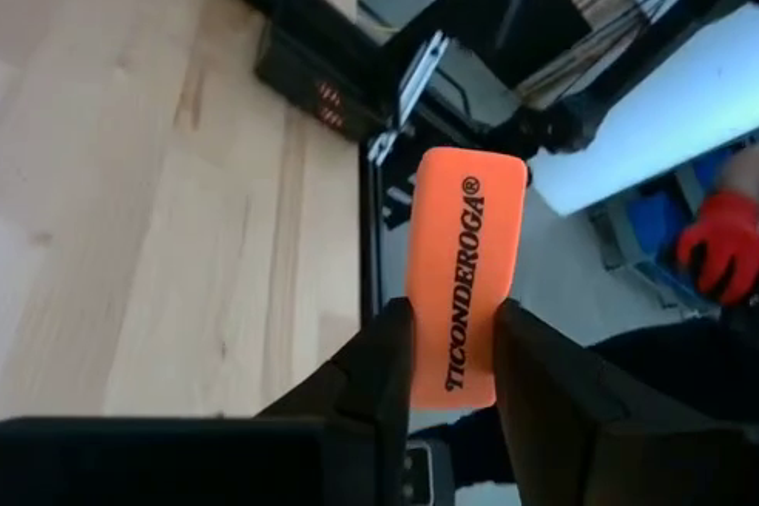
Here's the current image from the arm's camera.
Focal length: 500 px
Question: Quick one: is the orange Ticonderoga eraser located at (463, 290) under 4.3 cm wide? Return JSON.
Answer: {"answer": true}

Question: How long is the orange Ticonderoga eraser located at (463, 290) in reality? I need it in centimetres. Return JSON.
Answer: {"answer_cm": 5.4}

Question: I'd like the distance from the camera to the orange Ticonderoga eraser located at (463, 290). I need it in centimetres. Return JSON.
Answer: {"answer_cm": 10.1}

